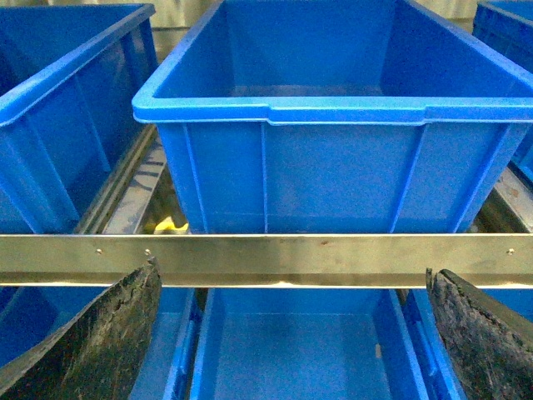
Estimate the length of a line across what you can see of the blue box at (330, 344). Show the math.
True size ~ 43.8 cm
Edge pixels: (198, 344), (411, 344)
Size in the image = 411 - 198 = 213 px
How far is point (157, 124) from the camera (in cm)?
27.9
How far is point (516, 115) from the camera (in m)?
0.258
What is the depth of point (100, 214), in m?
0.381
